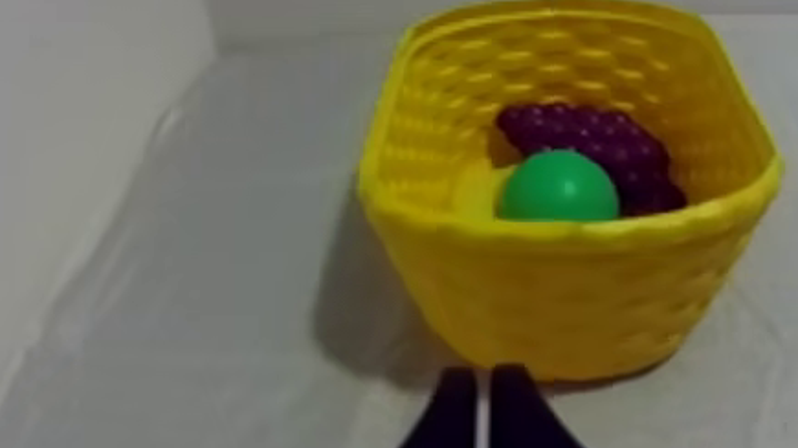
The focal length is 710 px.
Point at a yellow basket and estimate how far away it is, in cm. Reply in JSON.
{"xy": [565, 298], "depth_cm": 28.1}
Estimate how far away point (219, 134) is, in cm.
57.3
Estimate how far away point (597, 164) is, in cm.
40.3
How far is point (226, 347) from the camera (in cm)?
38.5
